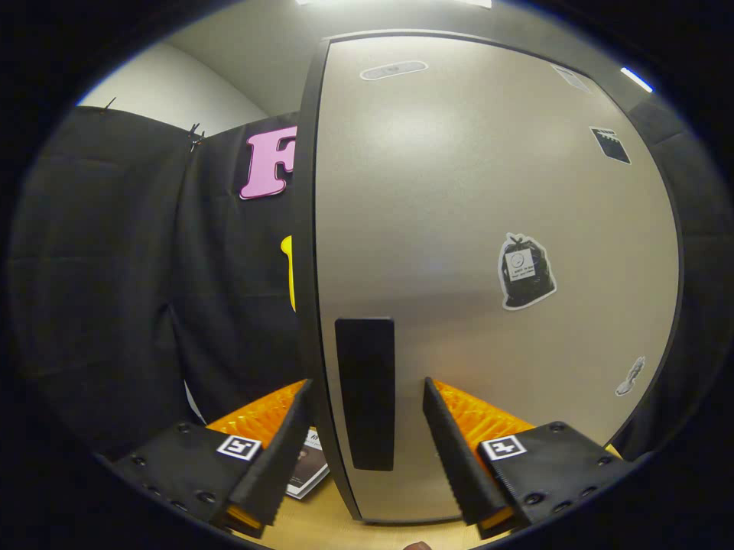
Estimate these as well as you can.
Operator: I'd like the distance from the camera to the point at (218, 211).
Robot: 52.5 centimetres
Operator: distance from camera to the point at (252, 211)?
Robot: 54.7 centimetres
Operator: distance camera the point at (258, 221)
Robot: 55.1 centimetres
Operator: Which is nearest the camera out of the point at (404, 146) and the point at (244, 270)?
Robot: The point at (404, 146)
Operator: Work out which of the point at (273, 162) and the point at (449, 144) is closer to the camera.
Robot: The point at (449, 144)
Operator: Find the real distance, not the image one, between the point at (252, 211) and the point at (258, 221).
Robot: 3.7 centimetres
